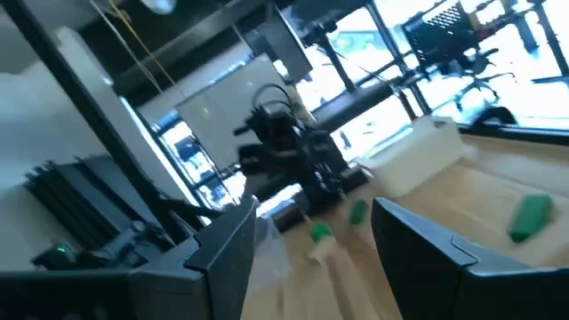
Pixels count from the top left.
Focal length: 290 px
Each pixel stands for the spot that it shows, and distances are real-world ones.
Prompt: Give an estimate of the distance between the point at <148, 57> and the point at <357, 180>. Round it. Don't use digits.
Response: three hundred nine centimetres

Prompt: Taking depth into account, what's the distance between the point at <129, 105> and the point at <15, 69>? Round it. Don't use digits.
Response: ninety-six centimetres

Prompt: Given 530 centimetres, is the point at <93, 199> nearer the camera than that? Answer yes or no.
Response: yes

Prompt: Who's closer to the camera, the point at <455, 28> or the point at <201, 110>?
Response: the point at <455, 28>

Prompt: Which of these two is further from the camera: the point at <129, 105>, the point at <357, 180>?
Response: the point at <129, 105>

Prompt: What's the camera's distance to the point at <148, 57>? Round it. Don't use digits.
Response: three hundred six centimetres

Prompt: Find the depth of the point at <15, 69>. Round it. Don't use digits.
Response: two hundred sixty-six centimetres

